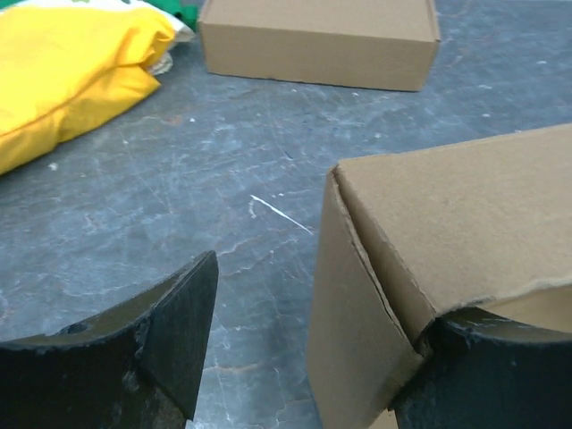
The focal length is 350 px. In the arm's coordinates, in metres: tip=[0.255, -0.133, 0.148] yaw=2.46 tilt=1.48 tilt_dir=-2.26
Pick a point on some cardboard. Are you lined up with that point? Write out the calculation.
Cardboard: at (366, 44)
Going straight down, the gripper lands at: (278, 342)
Offset right in the picture ≈ 0.090 m
Offset up in the picture ≈ 0.294 m
Picture right, in the arm's axes = (cos(yaw), sin(yaw)) = (cos(2.46), sin(2.46)) = (-0.777, 0.630)
Picture up, in the arm's axes = (-sin(yaw), cos(yaw)) = (-0.630, -0.777)
Move = offset right × picture right + offset up × picture up = 0.090 × (-0.777, 0.630) + 0.294 × (-0.630, -0.777) = (-0.255, -0.172) m
Goal = tip + move = (0.255, -0.133) + (-0.255, -0.172) = (0.000, -0.305) m
Length of the move = √((-0.255)² + (-0.172)²) = 0.308 m
Lined up (within 0.02 m)? 0.308 ≥ 0.02, so no
